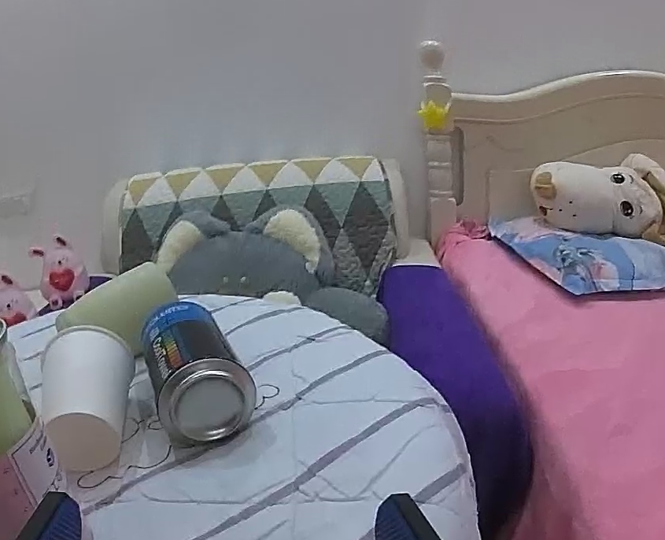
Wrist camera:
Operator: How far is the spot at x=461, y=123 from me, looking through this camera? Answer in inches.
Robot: Measured from the camera, the spot at x=461, y=123 is 46.7 in away.
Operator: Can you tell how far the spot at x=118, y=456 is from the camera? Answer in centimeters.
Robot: The distance from the camera to the spot at x=118, y=456 is 27.7 cm.
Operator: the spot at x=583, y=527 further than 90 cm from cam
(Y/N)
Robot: N
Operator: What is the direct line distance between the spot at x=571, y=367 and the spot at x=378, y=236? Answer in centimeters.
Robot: The distance from the spot at x=571, y=367 to the spot at x=378, y=236 is 55.2 cm.
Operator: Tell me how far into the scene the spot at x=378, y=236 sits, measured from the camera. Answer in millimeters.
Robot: In this image, the depth of the spot at x=378, y=236 is roughly 1104 mm.
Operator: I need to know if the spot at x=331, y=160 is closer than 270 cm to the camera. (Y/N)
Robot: Y
